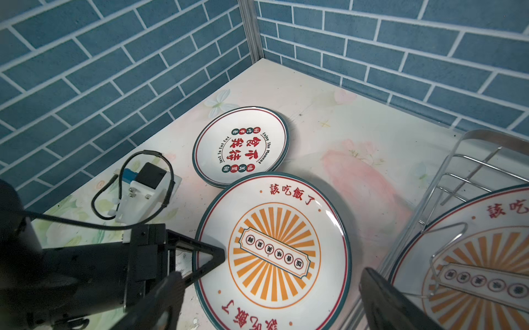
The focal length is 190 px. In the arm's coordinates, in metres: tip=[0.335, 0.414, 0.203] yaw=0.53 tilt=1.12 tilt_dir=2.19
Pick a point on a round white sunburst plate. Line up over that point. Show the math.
Round white sunburst plate: at (278, 284)
Where the gripper would land: (291, 303)
Gap right in the picture: about -0.016 m
Gap up in the picture: about 0.019 m
Picture right, in the arm's axes = (cos(yaw), sin(yaw)) = (cos(0.53), sin(0.53)) = (0.863, 0.506)
Picture up, in the arm's axes = (-sin(yaw), cos(yaw)) = (-0.506, 0.863)
Move = gap right * picture right + gap up * picture up = -0.016 * (0.863, 0.506) + 0.019 * (-0.506, 0.863) = (-0.023, 0.008) m
New position = tip + move = (0.335, 0.414) + (-0.023, 0.008) = (0.312, 0.422) m
Distance to move = sqrt((-0.023)^2 + 0.008^2) = 0.024 m
Lined up before moving (within 0.02 m)? 0.024 >= 0.02, so no
